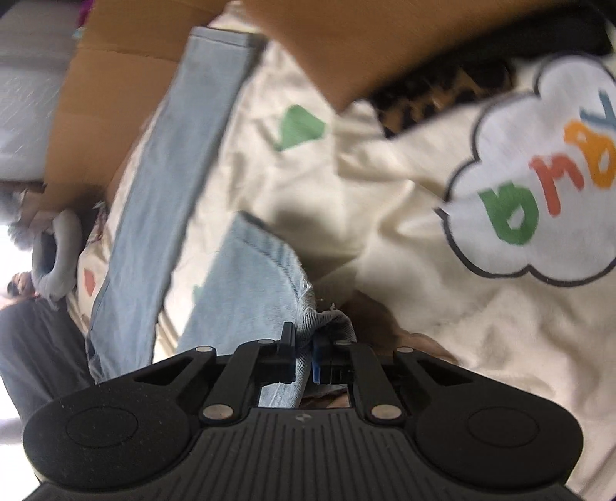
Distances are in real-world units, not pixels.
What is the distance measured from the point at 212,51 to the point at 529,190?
38.3 centimetres

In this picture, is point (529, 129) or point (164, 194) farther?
point (164, 194)

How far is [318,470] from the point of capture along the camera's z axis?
41 mm

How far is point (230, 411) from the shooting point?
57 millimetres

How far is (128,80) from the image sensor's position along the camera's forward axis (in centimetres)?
36.9

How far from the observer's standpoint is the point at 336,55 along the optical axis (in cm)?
12.1

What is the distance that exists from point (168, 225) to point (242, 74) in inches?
8.16

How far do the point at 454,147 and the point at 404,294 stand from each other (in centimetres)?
8.7

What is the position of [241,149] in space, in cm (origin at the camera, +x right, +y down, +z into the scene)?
(-6.4, -11.5, 26.8)

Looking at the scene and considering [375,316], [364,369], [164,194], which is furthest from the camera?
[164,194]

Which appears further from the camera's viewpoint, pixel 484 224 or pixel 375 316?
pixel 375 316

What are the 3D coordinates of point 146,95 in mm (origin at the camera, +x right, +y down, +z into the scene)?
(-313, -331, 429)

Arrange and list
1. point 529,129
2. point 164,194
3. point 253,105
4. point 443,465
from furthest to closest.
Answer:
point 164,194, point 253,105, point 529,129, point 443,465

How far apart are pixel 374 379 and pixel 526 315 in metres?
0.097

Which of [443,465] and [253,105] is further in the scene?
[253,105]

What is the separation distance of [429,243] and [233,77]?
27.5 centimetres

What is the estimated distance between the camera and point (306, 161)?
21.6 cm

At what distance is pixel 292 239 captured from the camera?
0.708 ft

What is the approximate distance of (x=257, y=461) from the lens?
4.3cm

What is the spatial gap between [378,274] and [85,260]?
0.763 metres

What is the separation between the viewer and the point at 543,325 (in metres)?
0.101

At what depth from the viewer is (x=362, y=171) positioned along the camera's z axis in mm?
177

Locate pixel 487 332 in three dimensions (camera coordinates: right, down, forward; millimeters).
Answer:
(95, 36, 124)
